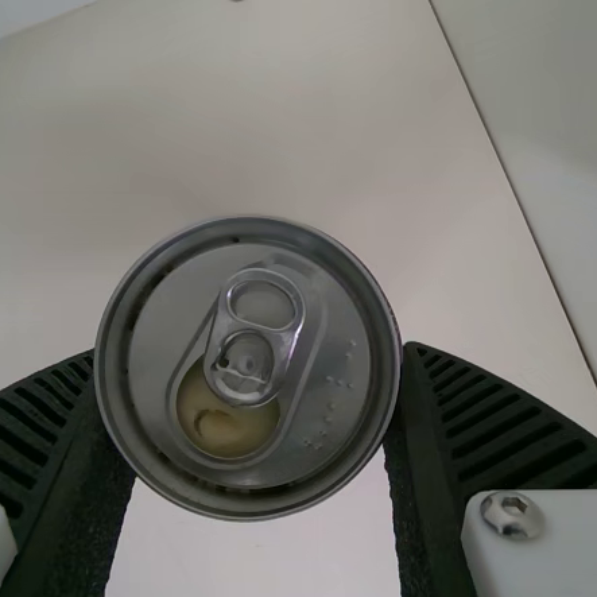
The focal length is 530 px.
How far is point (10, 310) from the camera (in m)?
0.233
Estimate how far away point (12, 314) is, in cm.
23.3
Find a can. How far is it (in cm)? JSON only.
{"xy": [249, 342], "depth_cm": 9.5}
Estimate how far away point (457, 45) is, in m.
0.232
